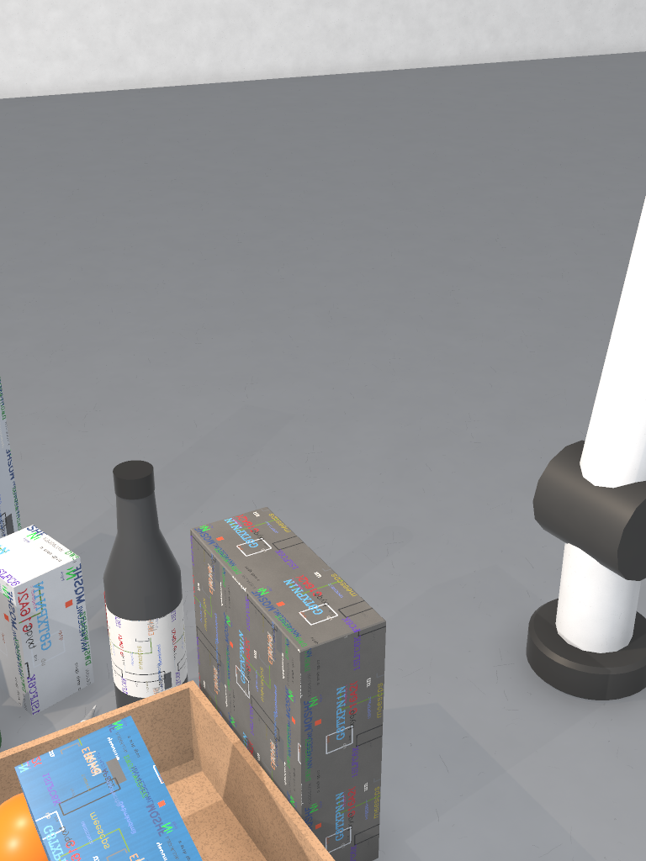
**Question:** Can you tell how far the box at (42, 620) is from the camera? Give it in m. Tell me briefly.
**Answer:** About 0.914 m.

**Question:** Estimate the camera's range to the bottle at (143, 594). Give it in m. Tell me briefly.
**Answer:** 0.858 m, roughly.

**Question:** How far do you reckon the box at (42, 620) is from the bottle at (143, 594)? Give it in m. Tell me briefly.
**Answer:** Roughly 0.111 m.

